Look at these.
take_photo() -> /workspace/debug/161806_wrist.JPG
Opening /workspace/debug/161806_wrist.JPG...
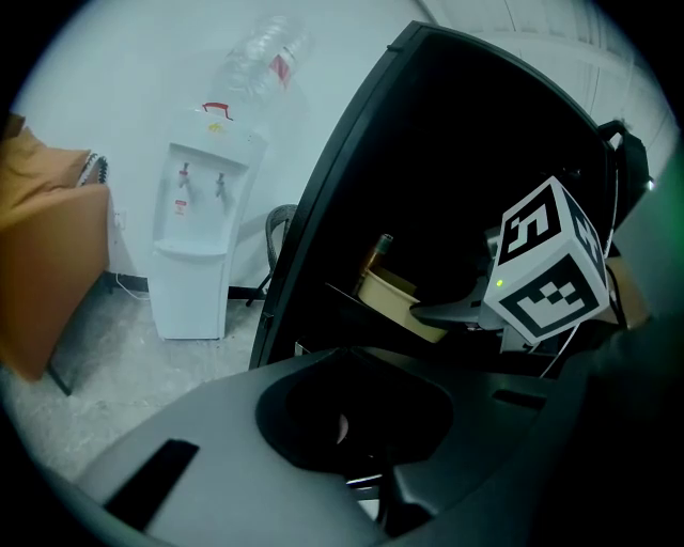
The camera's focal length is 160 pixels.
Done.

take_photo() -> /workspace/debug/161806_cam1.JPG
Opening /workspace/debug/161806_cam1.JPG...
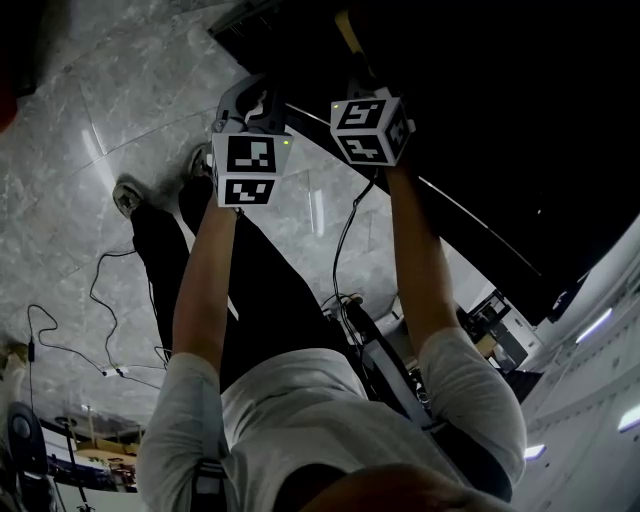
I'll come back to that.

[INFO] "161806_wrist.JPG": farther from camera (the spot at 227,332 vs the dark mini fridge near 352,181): The spot at 227,332
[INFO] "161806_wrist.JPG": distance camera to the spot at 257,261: 0.857 m
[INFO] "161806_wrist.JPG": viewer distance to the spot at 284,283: 0.189 m
